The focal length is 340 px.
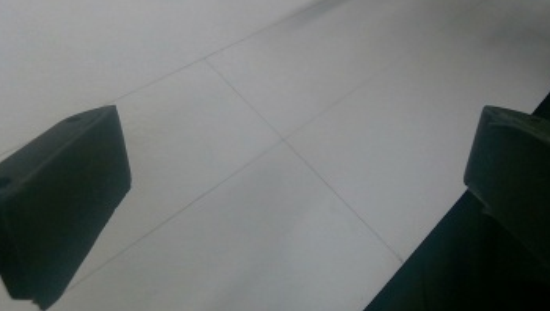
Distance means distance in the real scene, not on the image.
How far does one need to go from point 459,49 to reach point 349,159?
7.01 inches

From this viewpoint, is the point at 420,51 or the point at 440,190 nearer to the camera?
the point at 440,190

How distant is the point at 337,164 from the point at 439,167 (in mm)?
77

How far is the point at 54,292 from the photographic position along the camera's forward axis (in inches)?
2.48

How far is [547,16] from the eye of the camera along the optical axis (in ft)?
1.206

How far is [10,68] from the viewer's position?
232 millimetres

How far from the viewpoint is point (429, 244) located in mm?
216

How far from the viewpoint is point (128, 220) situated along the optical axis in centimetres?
19.3

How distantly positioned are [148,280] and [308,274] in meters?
0.087

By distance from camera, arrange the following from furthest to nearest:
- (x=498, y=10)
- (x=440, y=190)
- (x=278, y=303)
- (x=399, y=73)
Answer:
(x=498, y=10) > (x=399, y=73) > (x=440, y=190) > (x=278, y=303)

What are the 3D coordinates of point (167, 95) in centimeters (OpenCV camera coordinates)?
(-7.6, -4.3, 24.0)

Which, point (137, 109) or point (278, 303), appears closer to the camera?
point (278, 303)

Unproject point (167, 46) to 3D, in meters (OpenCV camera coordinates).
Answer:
(-0.084, -0.085, 0.264)

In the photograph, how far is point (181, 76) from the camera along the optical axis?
0.251 meters

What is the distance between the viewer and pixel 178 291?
179 mm

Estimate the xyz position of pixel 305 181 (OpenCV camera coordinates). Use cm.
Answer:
(2.0, 1.7, 22.3)

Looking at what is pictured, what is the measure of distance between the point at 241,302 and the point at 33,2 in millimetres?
277

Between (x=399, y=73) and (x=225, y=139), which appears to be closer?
(x=225, y=139)

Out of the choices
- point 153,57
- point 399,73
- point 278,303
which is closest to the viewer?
point 278,303

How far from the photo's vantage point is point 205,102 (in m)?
0.242

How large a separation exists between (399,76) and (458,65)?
65mm

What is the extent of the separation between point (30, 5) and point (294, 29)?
21.1 cm

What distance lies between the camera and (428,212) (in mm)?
225
